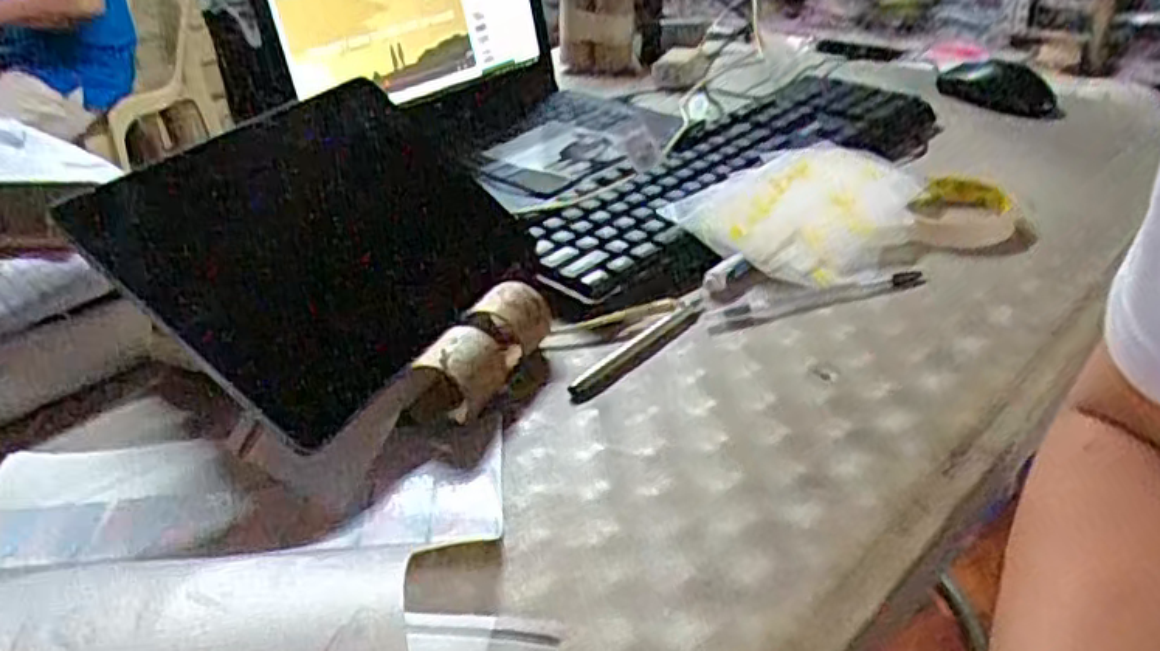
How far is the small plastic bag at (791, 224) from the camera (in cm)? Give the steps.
Opposite edges: (693, 194), (908, 245)
True size ≈ 16.5 cm
Size in pixels = √((908 − 693)² + (245 − 194)²) = 221 px
Focal length ≈ 920 px
Distance = focal length × true size ÷ size in pixels = 920 × 16.5 ÷ 221 = 68.7 cm
